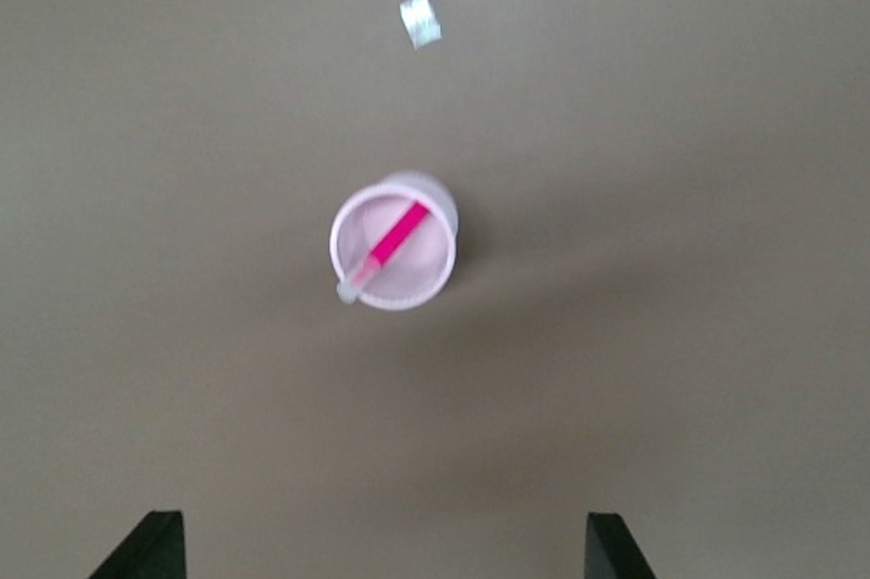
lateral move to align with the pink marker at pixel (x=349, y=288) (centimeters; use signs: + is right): -4.9
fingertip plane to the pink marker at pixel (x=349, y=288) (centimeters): 33.1
